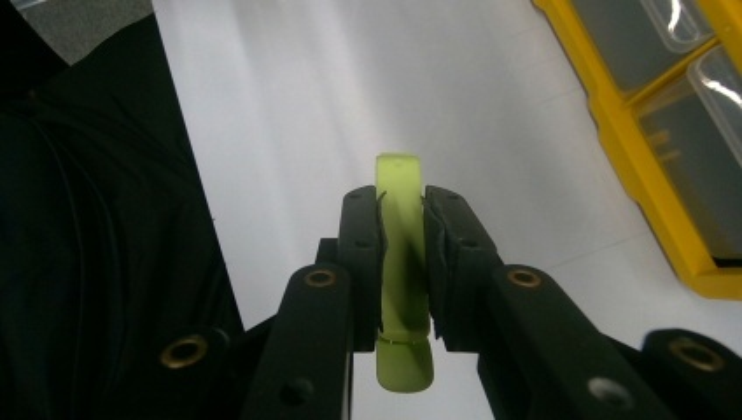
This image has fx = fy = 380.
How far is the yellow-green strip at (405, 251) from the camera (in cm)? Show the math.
Actual size ≈ 5.6 cm
Opposite edges: (405, 154), (405, 392)
Size in the image = 392 - 154 = 238 px
Depth = focal length * actual size / size in the image = 380 * 5.6 / 238 = 8.9 cm
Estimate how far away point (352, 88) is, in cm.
31.0
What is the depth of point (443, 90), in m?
0.30
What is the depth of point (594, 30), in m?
0.27
